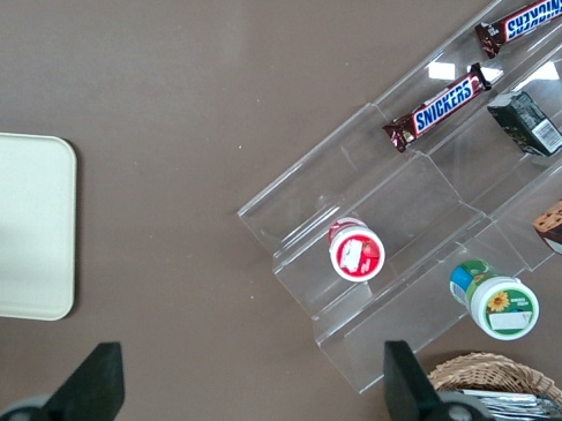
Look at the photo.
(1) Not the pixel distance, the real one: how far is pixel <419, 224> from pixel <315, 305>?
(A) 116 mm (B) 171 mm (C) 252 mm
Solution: (B) 171 mm
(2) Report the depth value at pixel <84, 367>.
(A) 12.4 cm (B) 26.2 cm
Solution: (A) 12.4 cm
